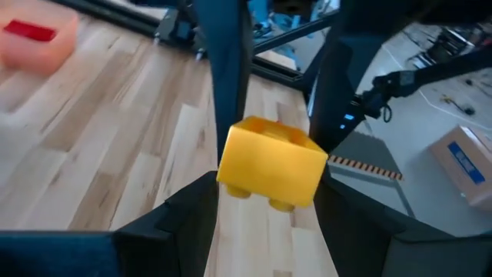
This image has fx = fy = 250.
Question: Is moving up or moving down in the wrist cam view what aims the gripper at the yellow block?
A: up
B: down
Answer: A

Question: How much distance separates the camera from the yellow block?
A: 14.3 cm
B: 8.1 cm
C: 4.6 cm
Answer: B

